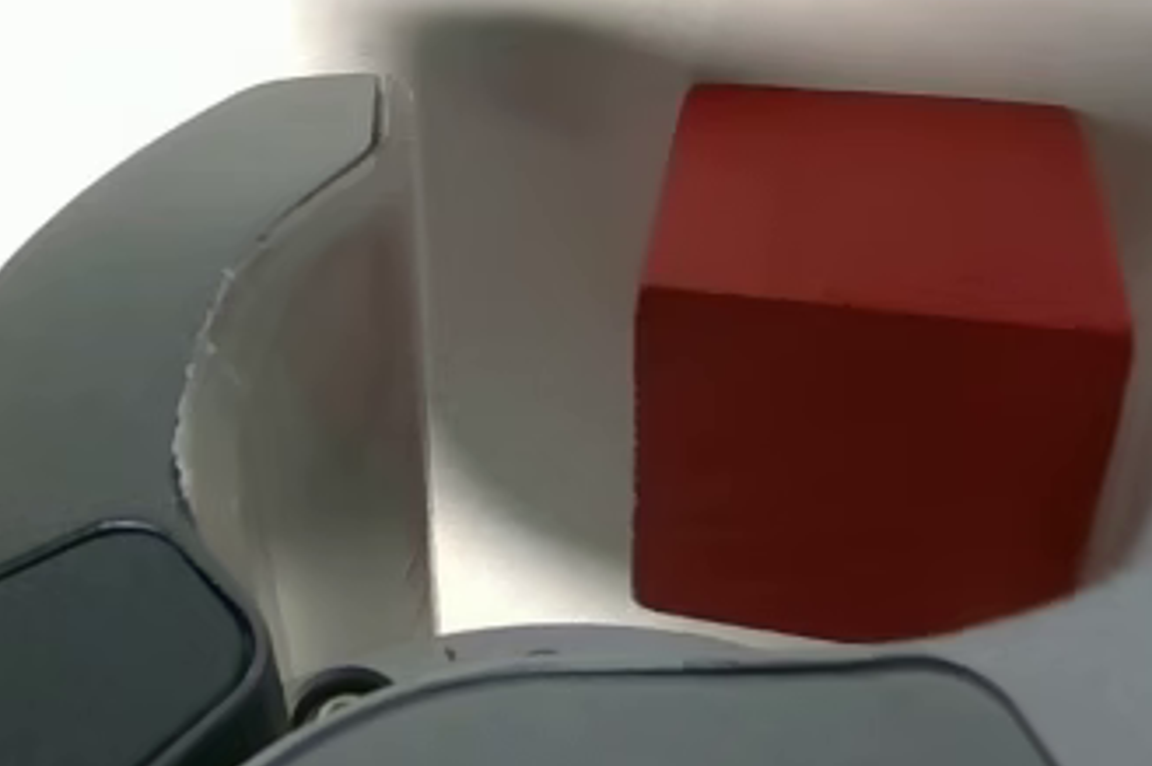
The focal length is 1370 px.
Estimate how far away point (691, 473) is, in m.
0.123
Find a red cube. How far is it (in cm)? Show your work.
Location: (877, 362)
Edge pixels: (636, 353), (1126, 382)
Span in the image = sqrt((1126 - 636)^2 + (382 - 353)^2) = 491 px
True span ≈ 3.9 cm
Distance = focal length * true span / span in the image = 1370 * 3.9 / 491 = 10.9 cm
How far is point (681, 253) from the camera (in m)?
0.119
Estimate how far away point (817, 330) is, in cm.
11.3
